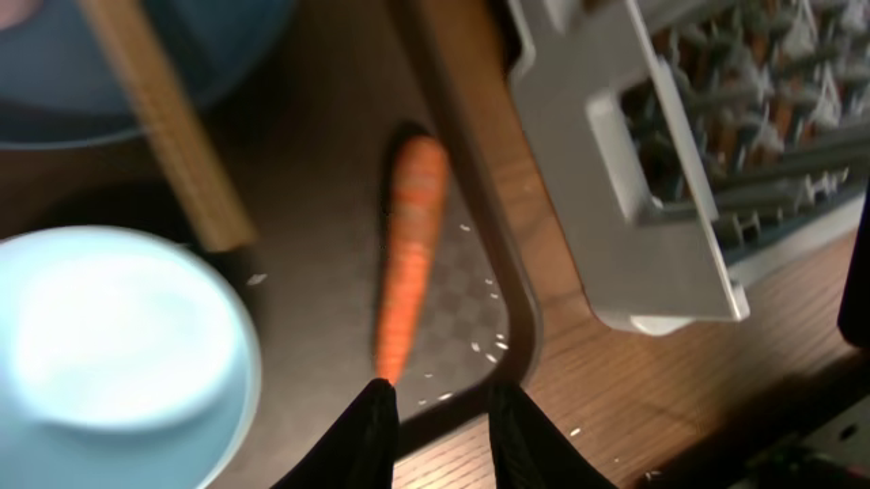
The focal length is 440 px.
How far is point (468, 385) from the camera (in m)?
0.251
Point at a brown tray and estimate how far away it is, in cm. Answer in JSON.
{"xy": [316, 121], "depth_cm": 23.1}
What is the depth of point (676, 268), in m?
0.196
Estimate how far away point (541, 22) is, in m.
0.214
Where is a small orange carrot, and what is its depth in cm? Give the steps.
Position in the image: (422, 162)
Edge pixels: (397, 381), (424, 137)
Apparent span = sqrt((424 - 397)**2 + (381 - 137)**2) = 245 px
Physical span ~ 12.6 cm
Depth = focal length * physical span / apparent span = 440 * 12.6 / 245 = 22.6 cm
